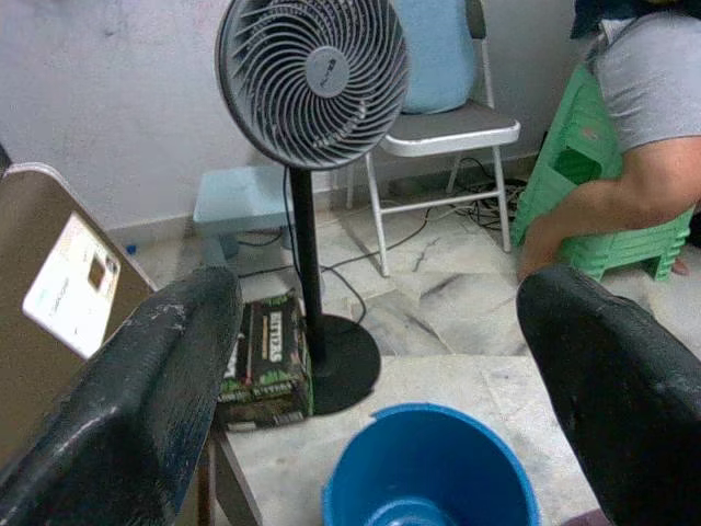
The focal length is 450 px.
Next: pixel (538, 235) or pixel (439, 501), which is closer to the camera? Pixel (439, 501)
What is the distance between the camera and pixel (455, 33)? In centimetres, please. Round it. 120 cm
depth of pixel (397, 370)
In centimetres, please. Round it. 101 cm
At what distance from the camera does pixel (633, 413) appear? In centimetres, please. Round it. 6 cm
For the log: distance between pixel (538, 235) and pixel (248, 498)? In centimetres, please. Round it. 89 cm
